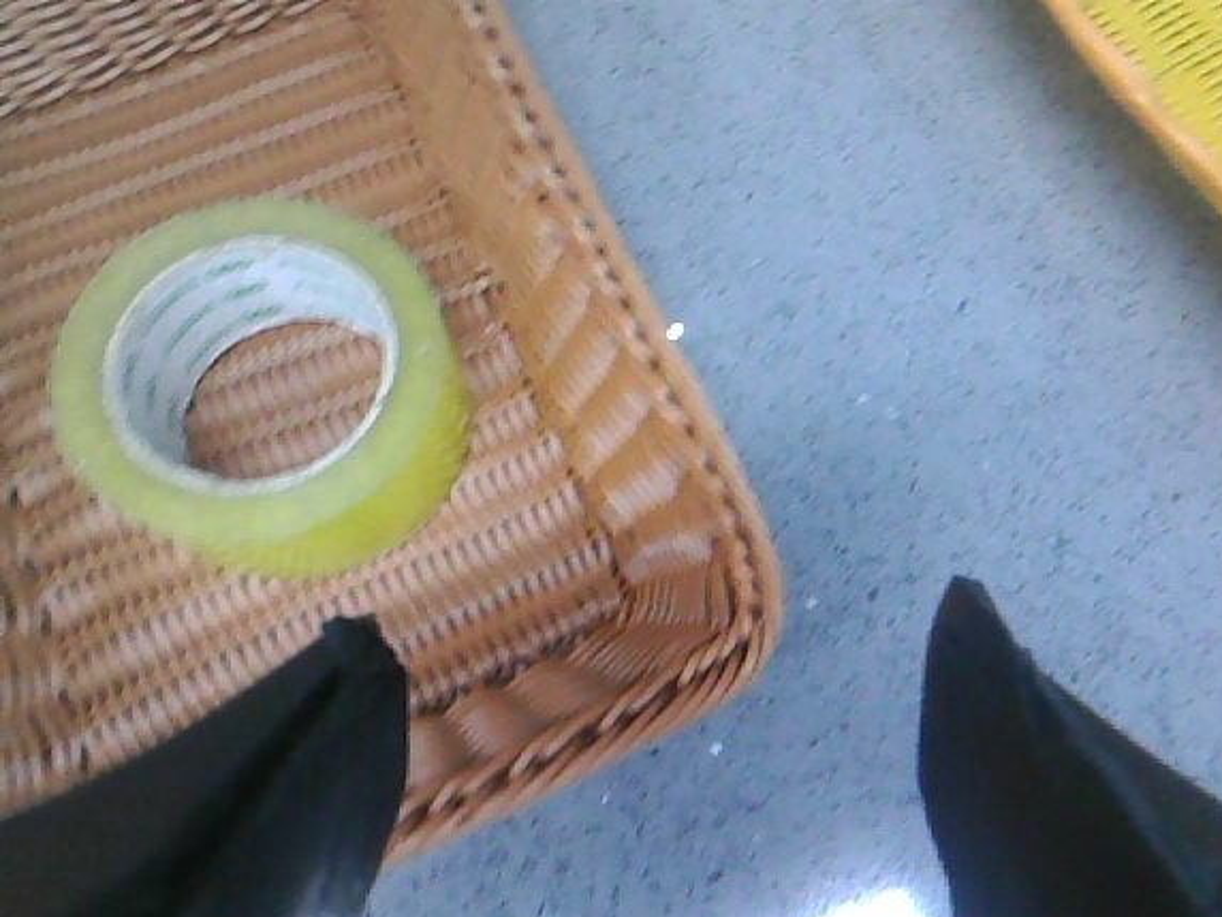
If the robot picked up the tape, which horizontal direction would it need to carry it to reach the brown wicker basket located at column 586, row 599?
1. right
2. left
1
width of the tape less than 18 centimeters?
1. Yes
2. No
1
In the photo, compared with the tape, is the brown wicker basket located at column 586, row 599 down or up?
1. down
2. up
1
